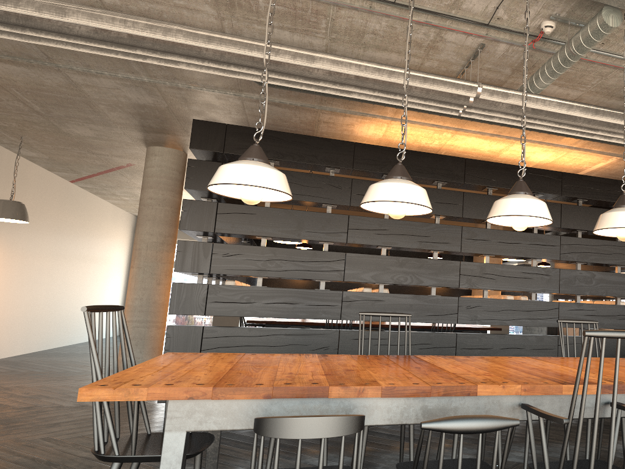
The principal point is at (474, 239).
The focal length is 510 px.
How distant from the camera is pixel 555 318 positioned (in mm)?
5824

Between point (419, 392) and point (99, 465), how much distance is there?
2674 millimetres

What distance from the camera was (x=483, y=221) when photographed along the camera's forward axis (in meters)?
5.80

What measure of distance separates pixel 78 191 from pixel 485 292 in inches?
357

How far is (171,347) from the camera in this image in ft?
14.9

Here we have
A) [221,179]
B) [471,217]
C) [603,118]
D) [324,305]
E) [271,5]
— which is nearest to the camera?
[221,179]

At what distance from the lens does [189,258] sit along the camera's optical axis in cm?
467

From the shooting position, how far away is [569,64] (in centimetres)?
362

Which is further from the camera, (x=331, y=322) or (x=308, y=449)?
(x=331, y=322)

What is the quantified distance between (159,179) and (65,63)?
2.57m

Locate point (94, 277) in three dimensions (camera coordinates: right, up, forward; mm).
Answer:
(-8292, -830, 11123)

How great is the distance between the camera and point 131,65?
4542mm

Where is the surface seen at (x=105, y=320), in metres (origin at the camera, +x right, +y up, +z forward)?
(-8.67, -1.90, 11.96)

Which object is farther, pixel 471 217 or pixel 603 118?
pixel 471 217

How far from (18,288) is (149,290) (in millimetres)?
3237

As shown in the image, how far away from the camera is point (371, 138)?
627 cm

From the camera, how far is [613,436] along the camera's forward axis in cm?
177

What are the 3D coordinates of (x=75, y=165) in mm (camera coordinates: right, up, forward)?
(-6481, 1202, 8273)

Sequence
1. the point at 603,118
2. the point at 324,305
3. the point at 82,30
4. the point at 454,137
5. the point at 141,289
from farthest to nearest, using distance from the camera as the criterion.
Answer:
the point at 141,289
the point at 454,137
the point at 324,305
the point at 603,118
the point at 82,30

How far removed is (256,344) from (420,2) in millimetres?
3366

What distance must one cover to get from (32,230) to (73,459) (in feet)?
23.2

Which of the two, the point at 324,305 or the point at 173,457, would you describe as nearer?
the point at 173,457

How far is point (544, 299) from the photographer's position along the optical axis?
1783 cm
